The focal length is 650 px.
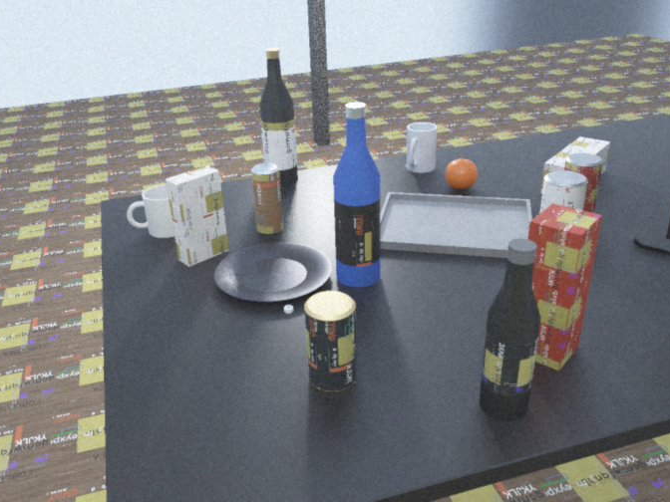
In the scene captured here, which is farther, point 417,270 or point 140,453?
point 417,270

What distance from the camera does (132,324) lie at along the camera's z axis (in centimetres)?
102.1

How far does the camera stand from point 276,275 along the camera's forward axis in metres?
1.134

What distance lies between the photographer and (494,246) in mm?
1206

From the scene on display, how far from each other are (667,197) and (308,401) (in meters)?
0.944

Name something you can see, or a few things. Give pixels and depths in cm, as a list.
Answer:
- plate (272, 271): 114.7 cm
- mug (421, 146): 151.4 cm
- bottle (511, 338): 75.5 cm
- box (197, 214): 115.2 cm

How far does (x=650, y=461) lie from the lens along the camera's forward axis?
1.720m

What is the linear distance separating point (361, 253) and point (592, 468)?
1.045 m

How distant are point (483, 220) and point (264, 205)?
1.418 feet

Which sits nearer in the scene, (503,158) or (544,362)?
(544,362)

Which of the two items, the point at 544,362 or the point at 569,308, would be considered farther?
the point at 544,362

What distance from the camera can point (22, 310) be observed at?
95.88 inches

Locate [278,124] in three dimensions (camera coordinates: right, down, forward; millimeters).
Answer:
(-124, -280, 1428)

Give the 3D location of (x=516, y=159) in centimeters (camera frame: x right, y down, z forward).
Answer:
(44.0, -22.1, 159.5)

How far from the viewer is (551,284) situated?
33.44 inches

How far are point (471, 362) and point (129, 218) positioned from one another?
2.376 ft

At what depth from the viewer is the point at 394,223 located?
1302 millimetres

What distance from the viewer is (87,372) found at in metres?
2.098
